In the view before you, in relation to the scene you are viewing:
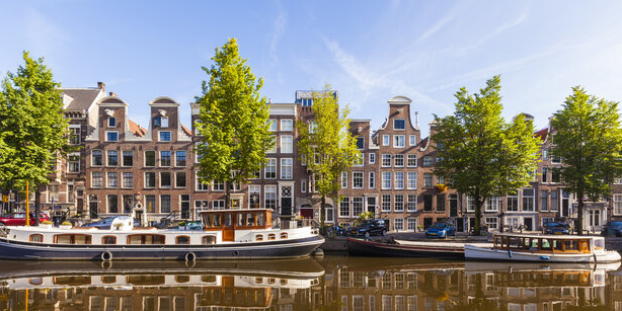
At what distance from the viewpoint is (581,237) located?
24034 millimetres

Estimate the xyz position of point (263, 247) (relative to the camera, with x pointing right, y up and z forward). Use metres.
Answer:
(-3.37, -6.58, 23.22)

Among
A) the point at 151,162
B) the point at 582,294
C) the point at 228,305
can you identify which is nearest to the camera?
the point at 228,305

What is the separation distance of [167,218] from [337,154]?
2011 centimetres

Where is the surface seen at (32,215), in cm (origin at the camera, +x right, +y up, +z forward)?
(-2700, -581, 3126)

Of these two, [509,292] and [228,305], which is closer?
[228,305]

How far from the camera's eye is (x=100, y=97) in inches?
1641

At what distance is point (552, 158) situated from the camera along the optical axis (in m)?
34.9

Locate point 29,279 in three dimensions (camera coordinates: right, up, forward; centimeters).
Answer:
(-1547, -680, 1768)

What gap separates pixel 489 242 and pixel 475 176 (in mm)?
5785

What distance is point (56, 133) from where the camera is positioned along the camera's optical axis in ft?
91.3

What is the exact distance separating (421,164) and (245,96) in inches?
899

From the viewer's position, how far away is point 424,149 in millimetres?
37944

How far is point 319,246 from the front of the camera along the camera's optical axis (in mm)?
26496

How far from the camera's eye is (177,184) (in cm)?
3629

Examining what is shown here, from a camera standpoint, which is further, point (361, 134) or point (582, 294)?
point (361, 134)

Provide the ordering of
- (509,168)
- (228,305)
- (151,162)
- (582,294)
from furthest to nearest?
(151,162) → (509,168) → (582,294) → (228,305)

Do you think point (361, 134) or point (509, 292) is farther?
point (361, 134)

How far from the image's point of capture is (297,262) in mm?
23107

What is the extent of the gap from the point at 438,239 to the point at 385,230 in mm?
5188

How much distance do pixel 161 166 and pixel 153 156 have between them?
59.0 inches

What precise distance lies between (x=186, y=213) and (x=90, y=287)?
782 inches

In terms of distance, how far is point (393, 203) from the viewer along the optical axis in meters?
37.4
